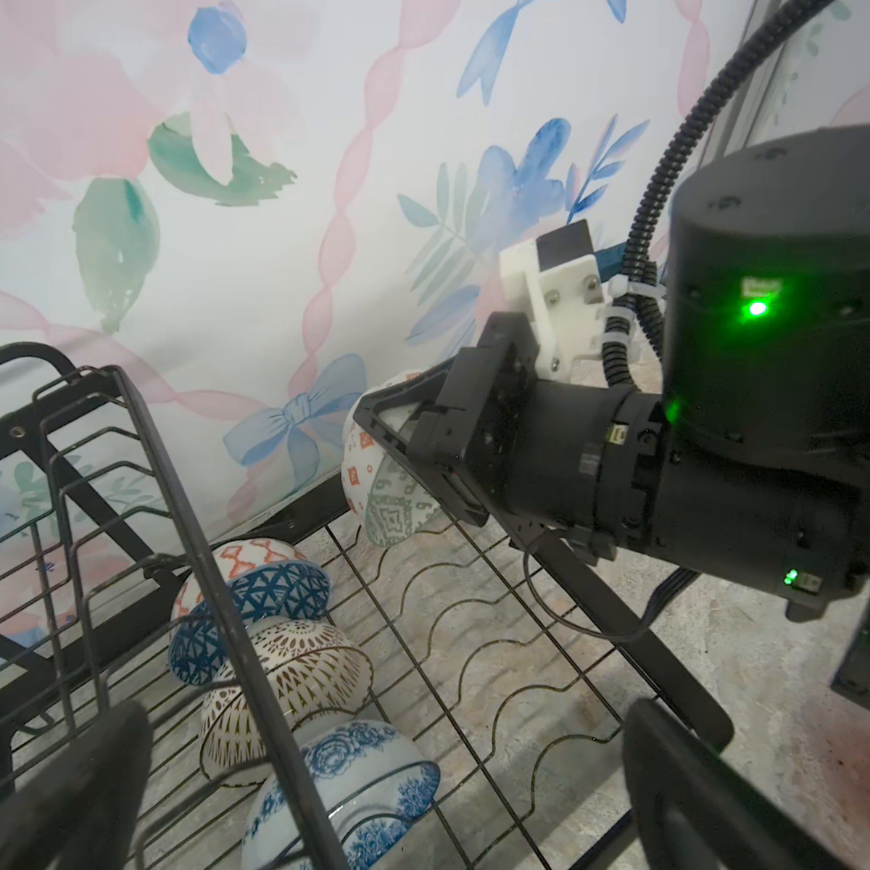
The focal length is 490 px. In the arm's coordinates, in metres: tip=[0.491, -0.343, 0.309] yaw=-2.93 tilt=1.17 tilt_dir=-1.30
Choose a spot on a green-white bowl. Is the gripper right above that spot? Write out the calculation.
Green-white bowl: pixel (383, 501)
Where the gripper would land: (441, 838)
Gap right in the picture: about -0.016 m
Gap up in the picture: about 0.139 m
Picture right, in the arm's axes = (cos(yaw), sin(yaw)) = (cos(-2.93), sin(-2.93)) = (-0.978, -0.210)
Picture up, in the arm's axes = (-sin(yaw), cos(yaw)) = (0.210, -0.978)
Move = gap right * picture right + gap up * picture up = -0.016 * (-0.978, -0.210) + 0.139 * (0.210, -0.978) = (0.045, -0.133) m
Target = tip + move = (0.491, -0.343) + (0.045, -0.133) = (0.536, -0.476) m
Distance to move = sqrt(0.045^2 + (-0.133)^2) = 0.140 m
Lined up (within 0.02 m)? 0.140 >= 0.02, so no
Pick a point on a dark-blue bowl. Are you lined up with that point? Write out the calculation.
Dark-blue bowl: pixel (260, 596)
Where the gripper would land: (441, 838)
Gap right in the picture: about -0.102 m
Gap up in the picture: about 0.112 m
Picture right, in the arm's axes = (cos(yaw), sin(yaw)) = (cos(-2.93), sin(-2.93)) = (-0.978, -0.210)
Picture up, in the arm's axes = (-sin(yaw), cos(yaw)) = (0.210, -0.978)
Move = gap right * picture right + gap up * picture up = -0.102 * (-0.978, -0.210) + 0.112 * (0.210, -0.978) = (0.123, -0.088) m
Target = tip + move = (0.491, -0.343) + (0.123, -0.088) = (0.614, -0.431) m
Distance to move = sqrt(0.123^2 + (-0.088)^2) = 0.151 m
Lined up (within 0.02 m)? 0.151 >= 0.02, so no
